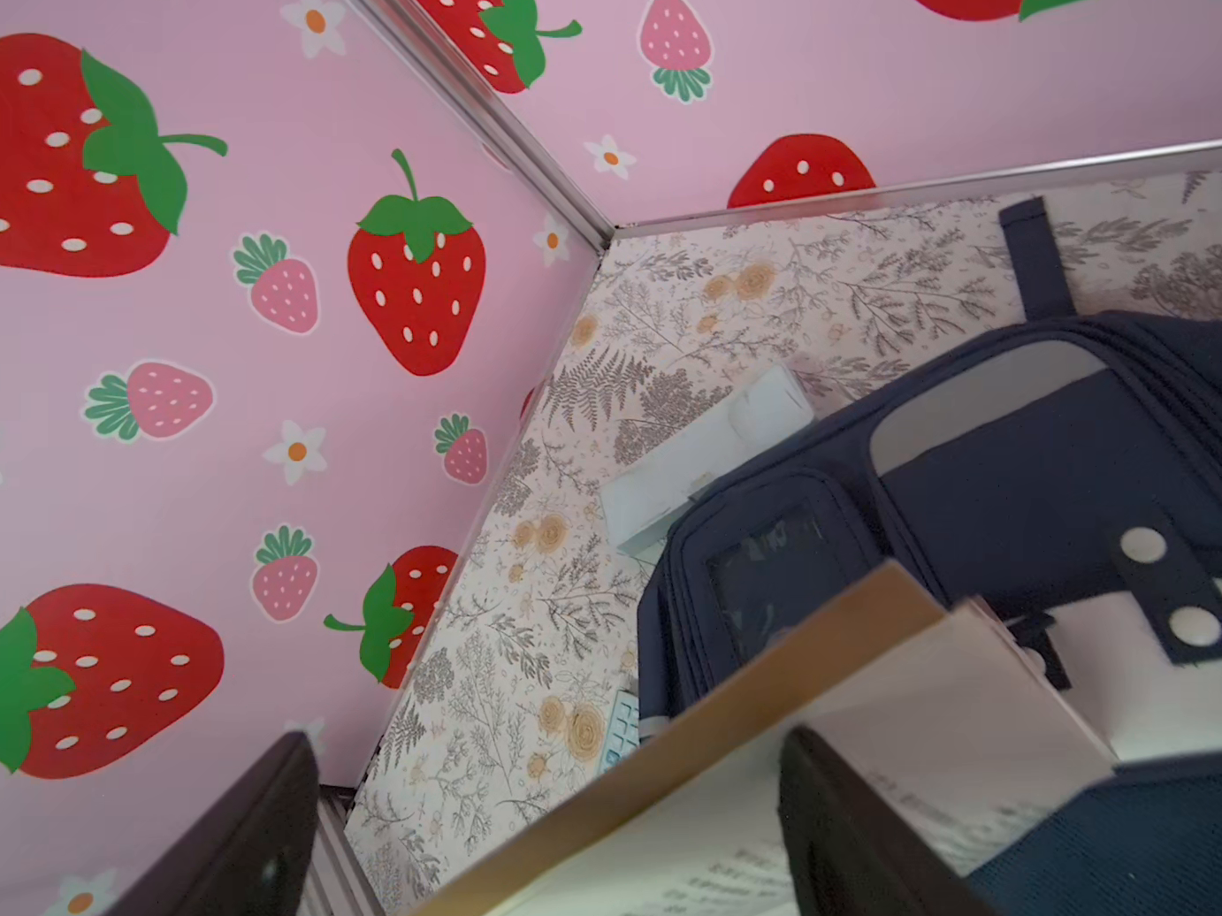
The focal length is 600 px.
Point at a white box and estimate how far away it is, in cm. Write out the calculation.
Pixel: (701, 461)
Opposite edges: (607, 542), (795, 375)
Apparent span = √((795 - 607)² + (542 - 375)²) = 251 px
True span ≈ 20.1 cm
Distance from the camera = focal length · true span / apparent span = 600 · 20.1 / 251 = 48.0 cm
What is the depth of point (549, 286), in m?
0.786
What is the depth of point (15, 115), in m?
0.458
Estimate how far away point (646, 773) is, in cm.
9.2
